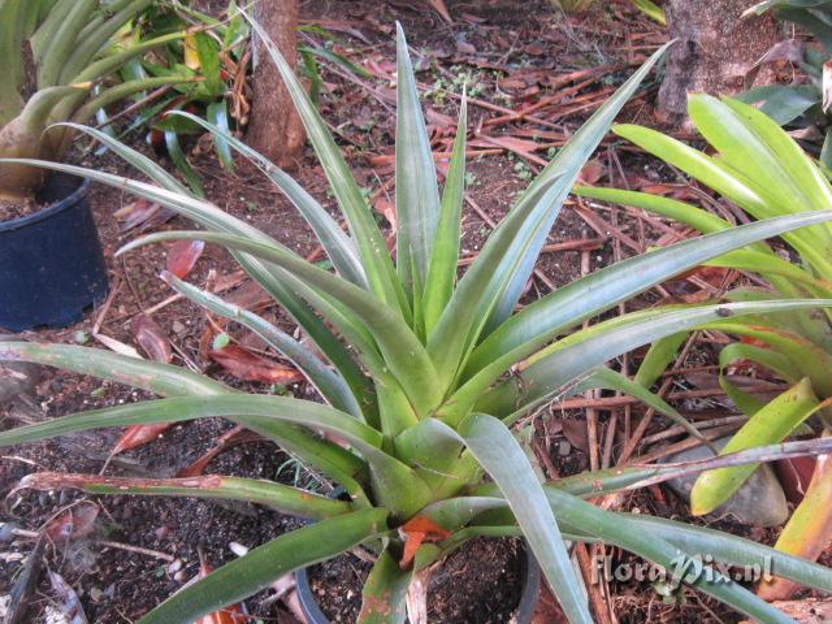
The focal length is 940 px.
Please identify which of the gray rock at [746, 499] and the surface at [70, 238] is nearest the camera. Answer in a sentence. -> In this photo, of the gray rock at [746, 499] and the surface at [70, 238], the one closer to the camera is the gray rock at [746, 499].
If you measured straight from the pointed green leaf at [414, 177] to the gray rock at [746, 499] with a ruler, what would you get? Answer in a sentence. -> The distance separating the pointed green leaf at [414, 177] and the gray rock at [746, 499] is roughly 48.1 cm.
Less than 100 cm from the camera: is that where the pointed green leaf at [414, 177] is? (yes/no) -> Yes.
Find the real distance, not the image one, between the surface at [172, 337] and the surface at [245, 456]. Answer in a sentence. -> The distance of the surface at [172, 337] from the surface at [245, 456] is about 21.2 cm.
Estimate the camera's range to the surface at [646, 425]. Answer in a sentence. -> The depth at the surface at [646, 425] is 103.7 cm.
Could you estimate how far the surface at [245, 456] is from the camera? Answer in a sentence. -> Measured from the camera, the surface at [245, 456] is 101.2 cm away.
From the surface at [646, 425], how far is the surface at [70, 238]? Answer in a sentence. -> The vector from the surface at [646, 425] to the surface at [70, 238] has a length of 69.6 cm.
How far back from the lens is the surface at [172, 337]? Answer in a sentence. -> In this image, the depth of the surface at [172, 337] is roughly 114.1 cm.
